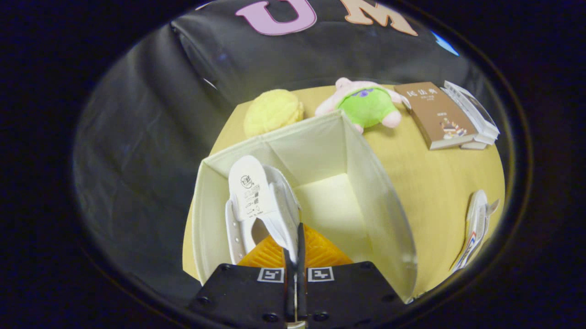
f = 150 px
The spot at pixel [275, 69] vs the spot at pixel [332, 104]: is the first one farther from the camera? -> Yes
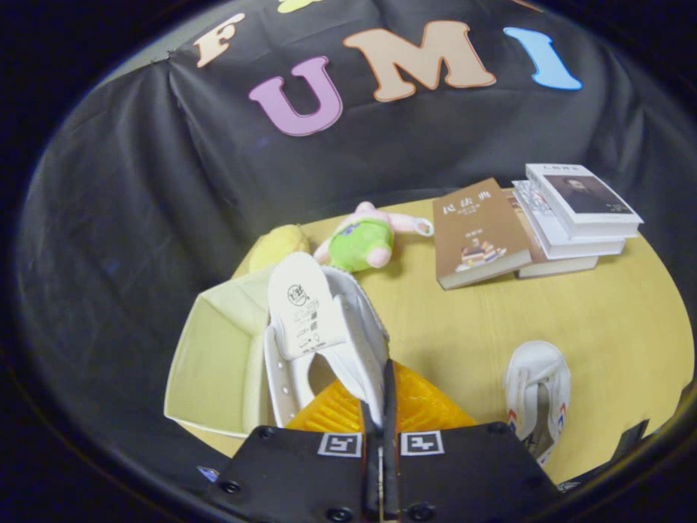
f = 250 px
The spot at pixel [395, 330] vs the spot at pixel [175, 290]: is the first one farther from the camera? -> No
